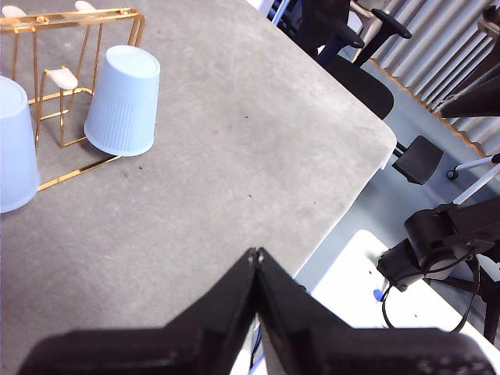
**Question:** What's the span of the blue cup near column 119, row 126 along its longest direction in millimeters?
**Answer:** 131 millimetres.

**Question:** From this vantage point, how far off is the blue cup near column 119, row 126 in millimeters?
**Answer:** 424 millimetres.

